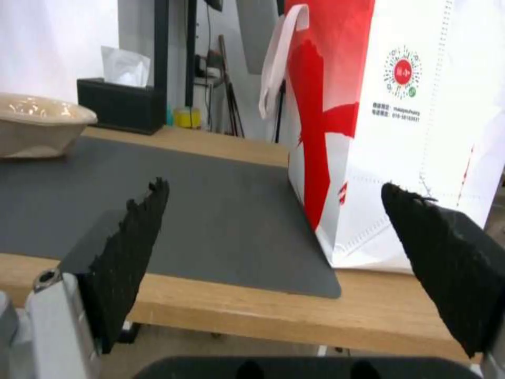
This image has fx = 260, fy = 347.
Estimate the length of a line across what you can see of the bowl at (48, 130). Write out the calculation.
Physical span ≈ 11.8 cm
Opposite edges: (48, 98), (48, 157)
Span in pixels = 157 - 98 = 59 px
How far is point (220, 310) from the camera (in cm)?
29.9
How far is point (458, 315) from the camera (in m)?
0.088
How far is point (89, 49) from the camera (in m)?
0.823
